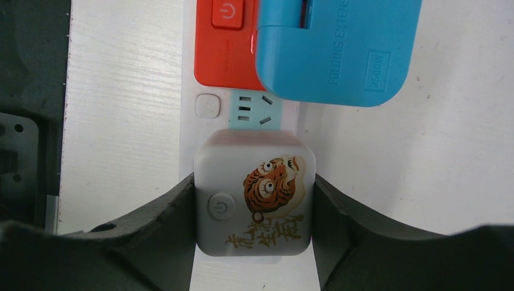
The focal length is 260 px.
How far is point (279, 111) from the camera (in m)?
0.157
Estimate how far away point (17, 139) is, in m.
0.206
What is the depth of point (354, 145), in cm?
20.5
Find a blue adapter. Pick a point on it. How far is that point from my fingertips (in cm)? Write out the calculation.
Where the fingertips would meet: pixel (255, 179), depth: about 14.9 cm
Blue adapter: pixel (333, 60), depth: about 9.5 cm
Ahead = object depth - fingertip depth = 9.5 - 14.9 = -5.4 cm
Right of the fingertips: about 2.9 cm
Down from the fingertips: about -5.0 cm
Straight-line distance = sqrt(ahead^2 + right^2 + down^2) = sqrt((-5.4)^2 + 2.9^2 + (-5.0)^2) = 7.9 cm
